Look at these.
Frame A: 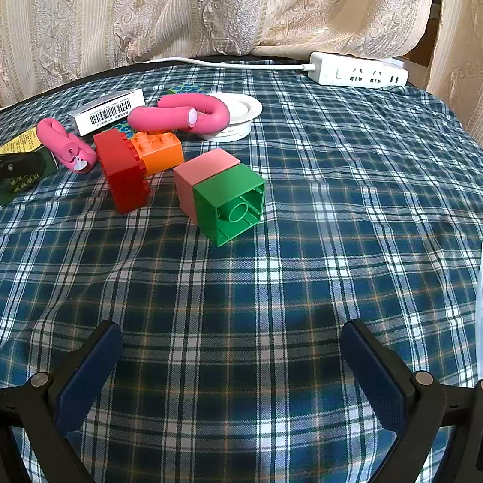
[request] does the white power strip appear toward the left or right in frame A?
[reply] right
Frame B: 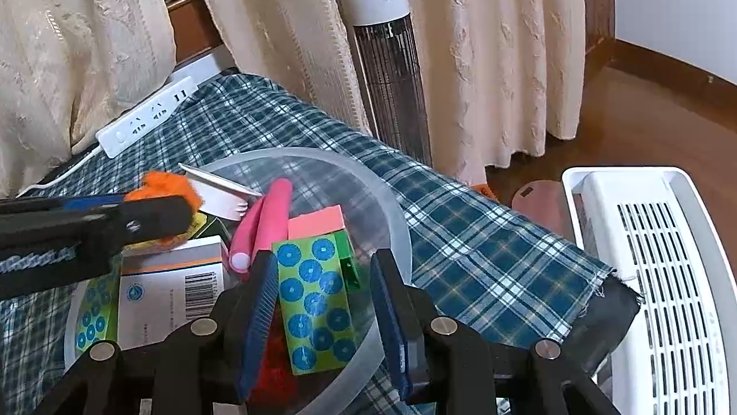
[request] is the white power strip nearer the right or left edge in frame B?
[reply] left
